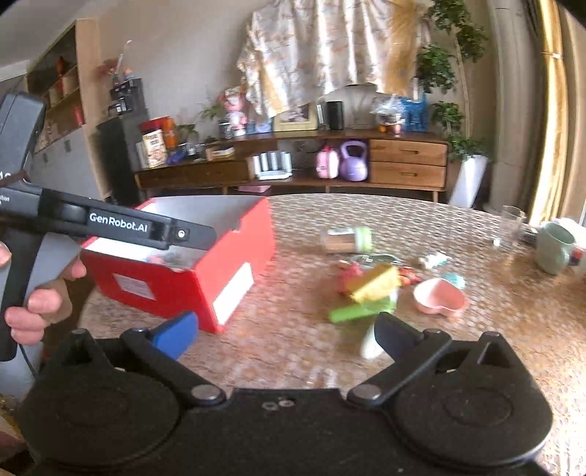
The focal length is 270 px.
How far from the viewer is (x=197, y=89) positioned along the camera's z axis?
196.0 centimetres

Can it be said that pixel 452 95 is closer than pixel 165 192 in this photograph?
Yes

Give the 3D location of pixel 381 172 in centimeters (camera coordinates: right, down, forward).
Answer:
(59.3, -49.5, 162.7)

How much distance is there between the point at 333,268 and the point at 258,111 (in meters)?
1.759

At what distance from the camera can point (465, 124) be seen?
4.539ft

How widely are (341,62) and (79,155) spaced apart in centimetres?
281.4

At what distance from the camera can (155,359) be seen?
0.069 m

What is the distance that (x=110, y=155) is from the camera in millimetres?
2148

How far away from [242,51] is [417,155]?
143.9 cm

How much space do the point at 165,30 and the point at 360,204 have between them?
2.488 m

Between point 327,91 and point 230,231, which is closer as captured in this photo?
point 230,231

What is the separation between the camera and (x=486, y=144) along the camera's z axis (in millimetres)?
1399

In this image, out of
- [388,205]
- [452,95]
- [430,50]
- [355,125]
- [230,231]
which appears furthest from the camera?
[355,125]

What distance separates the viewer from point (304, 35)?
57.55 inches

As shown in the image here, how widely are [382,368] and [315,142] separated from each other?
1.965 meters

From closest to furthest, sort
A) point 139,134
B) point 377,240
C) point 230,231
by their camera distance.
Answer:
point 230,231 → point 377,240 → point 139,134

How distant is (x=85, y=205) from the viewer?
11.9 centimetres

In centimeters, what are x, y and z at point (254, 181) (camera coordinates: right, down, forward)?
(-24.3, -50.2, 194.5)

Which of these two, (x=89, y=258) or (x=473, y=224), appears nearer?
(x=89, y=258)

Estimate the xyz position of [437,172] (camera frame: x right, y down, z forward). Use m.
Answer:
(0.946, -0.490, 1.504)

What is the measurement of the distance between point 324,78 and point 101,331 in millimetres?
1837

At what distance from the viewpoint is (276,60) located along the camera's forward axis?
1.623m

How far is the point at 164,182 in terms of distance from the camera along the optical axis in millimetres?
2140
